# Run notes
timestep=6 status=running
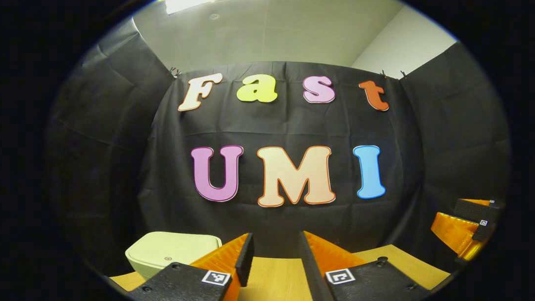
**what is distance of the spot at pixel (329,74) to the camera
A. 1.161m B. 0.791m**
B

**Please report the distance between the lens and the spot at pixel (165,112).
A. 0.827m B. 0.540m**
A

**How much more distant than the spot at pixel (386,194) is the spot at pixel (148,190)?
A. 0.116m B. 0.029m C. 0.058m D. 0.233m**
A

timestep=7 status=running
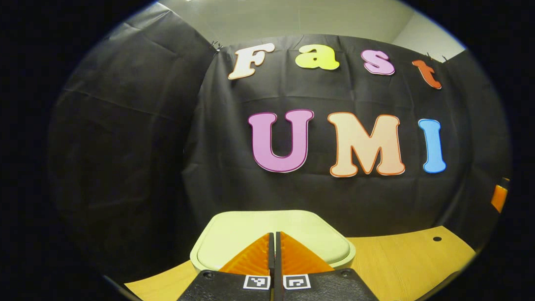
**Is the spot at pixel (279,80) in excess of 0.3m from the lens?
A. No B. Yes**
B

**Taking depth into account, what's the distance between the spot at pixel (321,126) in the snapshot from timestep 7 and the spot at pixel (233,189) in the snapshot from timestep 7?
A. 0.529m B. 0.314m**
A

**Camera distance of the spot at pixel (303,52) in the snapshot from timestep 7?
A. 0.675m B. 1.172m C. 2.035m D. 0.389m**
A

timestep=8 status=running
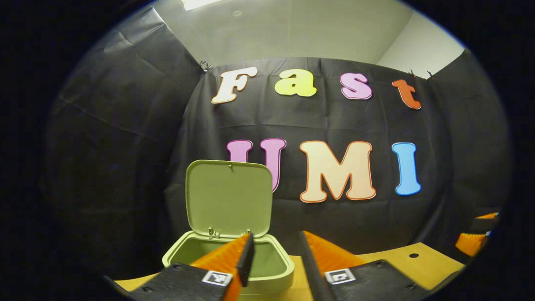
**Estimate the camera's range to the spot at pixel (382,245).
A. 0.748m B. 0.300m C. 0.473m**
C

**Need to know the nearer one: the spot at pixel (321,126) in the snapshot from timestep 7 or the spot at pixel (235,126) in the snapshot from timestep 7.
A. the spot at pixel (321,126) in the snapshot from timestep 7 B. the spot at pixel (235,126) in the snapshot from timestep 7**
A

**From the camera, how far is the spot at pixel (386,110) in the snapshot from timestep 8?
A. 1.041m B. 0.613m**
B

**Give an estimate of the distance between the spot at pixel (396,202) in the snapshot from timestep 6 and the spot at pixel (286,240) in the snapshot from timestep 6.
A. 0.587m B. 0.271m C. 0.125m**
A

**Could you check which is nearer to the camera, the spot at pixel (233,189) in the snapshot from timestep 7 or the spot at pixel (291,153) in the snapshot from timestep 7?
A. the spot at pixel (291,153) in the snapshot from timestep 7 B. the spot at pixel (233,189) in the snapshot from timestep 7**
A

